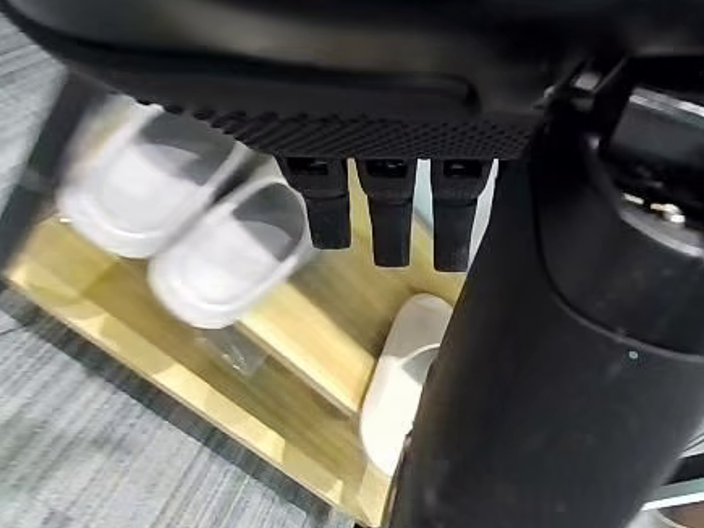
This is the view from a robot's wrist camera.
### Which lies at a shorter distance from the camera: the surface at (530, 277) or the surface at (135, 196)?
Going with the surface at (530, 277).

### I need to know: is the surface at (191, 149) over 760 mm from the camera? (yes/no)
no

### Give the 3D distance separating the surface at (191, 149) and the surface at (135, 196).
Roughly 73 mm.

### Depth estimate for the surface at (190, 130), please.
Its depth is about 470 mm.

